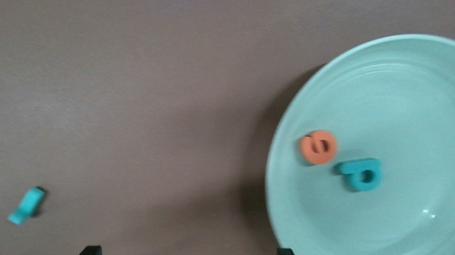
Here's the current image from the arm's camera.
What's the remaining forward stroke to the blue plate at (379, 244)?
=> approx. 0.072 m
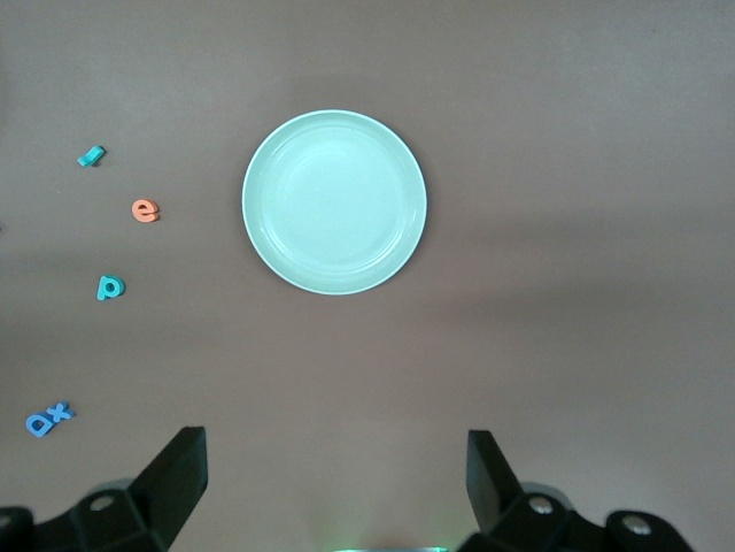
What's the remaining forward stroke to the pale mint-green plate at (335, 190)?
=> approx. 0.347 m
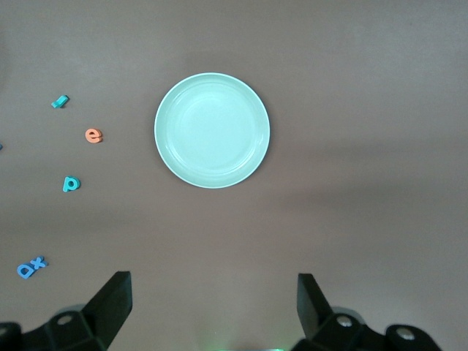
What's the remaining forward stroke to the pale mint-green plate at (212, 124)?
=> approx. 0.355 m
